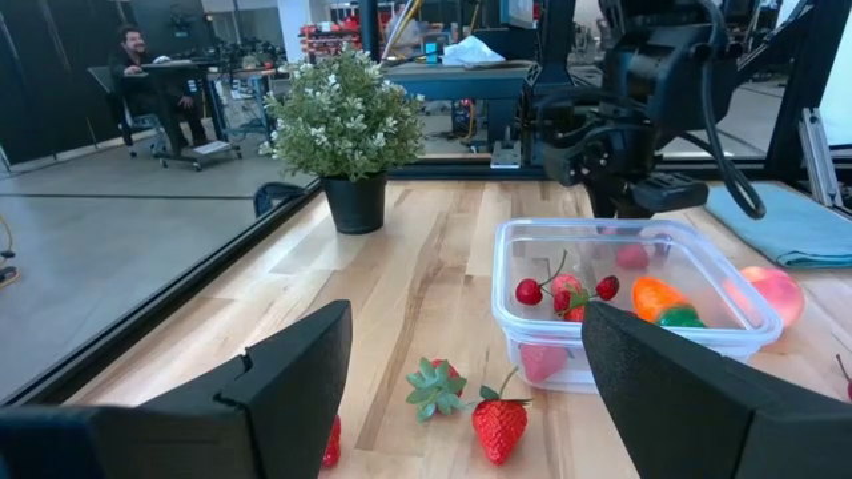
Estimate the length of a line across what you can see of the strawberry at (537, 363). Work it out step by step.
True size ≈ 2.7 cm
Edges: (522, 362), (563, 365)
Apparent size = √((563 − 522)² + (365 − 362)²) = 41 px
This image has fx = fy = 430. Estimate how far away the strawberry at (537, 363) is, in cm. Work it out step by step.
Depth = focal length × true size ÷ apparent size = 430 × 2.7 ÷ 41 = 28.3 cm
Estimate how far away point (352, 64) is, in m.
0.467
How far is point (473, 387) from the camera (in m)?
0.310
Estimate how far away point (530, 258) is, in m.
0.430
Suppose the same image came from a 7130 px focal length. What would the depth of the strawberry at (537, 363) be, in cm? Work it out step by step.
Depth = focal length × true size ÷ apparent size = 7130 × 2.7 ÷ 41 = 469.5 cm
